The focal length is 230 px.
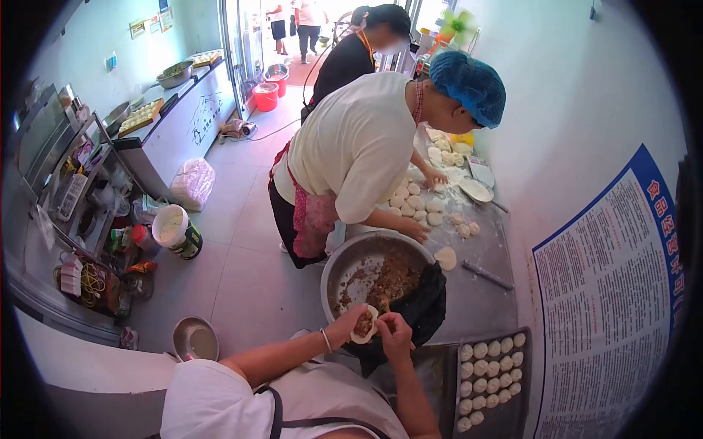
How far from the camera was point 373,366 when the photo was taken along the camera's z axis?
1.736ft

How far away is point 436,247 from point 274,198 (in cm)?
66.8

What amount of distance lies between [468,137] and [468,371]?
1193 millimetres

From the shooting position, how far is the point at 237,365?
29.9 cm

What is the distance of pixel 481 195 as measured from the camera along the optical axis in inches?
38.66

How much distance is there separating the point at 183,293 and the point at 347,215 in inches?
57.15

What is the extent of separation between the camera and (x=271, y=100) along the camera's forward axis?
223.9 centimetres

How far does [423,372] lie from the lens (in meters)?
0.747

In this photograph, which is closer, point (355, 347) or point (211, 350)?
point (355, 347)

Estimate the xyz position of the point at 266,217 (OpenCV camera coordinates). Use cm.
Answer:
(-63.6, 2.3, 168.4)

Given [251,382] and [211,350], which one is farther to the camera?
[211,350]

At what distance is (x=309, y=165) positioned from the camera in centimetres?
61.7

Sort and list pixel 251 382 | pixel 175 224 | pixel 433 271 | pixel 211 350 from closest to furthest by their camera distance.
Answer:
pixel 251 382 → pixel 433 271 → pixel 211 350 → pixel 175 224

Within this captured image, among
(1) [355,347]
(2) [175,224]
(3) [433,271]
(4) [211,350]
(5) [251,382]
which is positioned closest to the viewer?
(5) [251,382]

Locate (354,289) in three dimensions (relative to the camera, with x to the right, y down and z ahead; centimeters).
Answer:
(2.4, 25.3, 74.0)

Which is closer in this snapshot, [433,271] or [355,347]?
[355,347]

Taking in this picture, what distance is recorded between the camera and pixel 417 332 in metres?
0.578

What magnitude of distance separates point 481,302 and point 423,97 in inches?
31.14

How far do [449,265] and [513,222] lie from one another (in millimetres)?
434

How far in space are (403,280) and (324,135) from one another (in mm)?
520

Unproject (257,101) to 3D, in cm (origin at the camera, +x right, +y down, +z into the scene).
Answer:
(-101.4, -126.2, 216.9)

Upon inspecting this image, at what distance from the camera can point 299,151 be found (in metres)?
0.633

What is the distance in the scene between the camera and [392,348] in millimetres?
411
